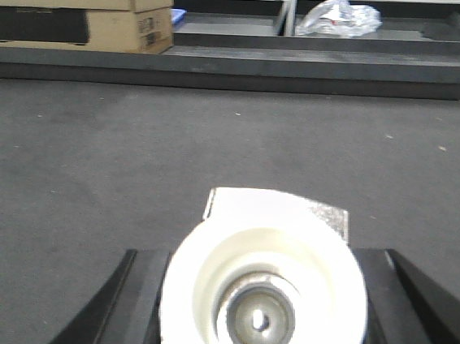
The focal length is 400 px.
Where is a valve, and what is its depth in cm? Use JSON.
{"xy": [262, 298], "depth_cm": 10.3}
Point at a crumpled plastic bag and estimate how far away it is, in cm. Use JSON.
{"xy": [337, 18], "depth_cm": 160.1}
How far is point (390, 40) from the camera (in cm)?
120.7
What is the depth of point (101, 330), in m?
0.08
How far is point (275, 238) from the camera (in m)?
0.11
